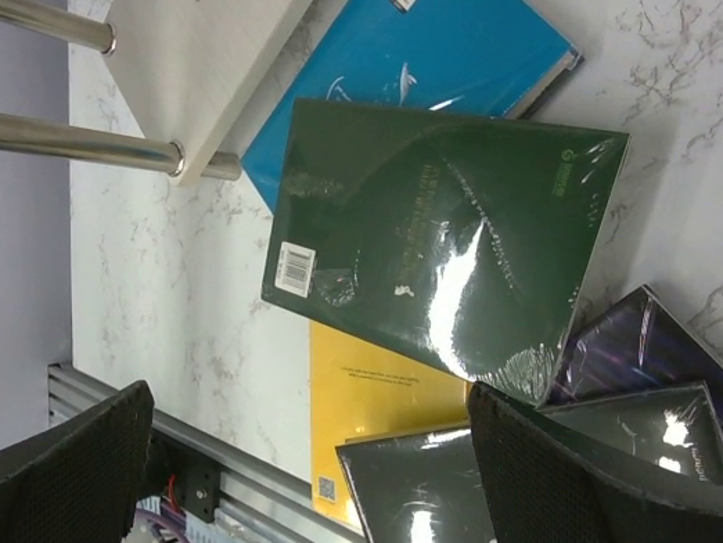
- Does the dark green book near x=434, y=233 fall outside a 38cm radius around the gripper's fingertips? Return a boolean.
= False
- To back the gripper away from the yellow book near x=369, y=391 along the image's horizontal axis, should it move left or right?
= left
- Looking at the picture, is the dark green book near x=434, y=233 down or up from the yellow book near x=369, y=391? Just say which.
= up
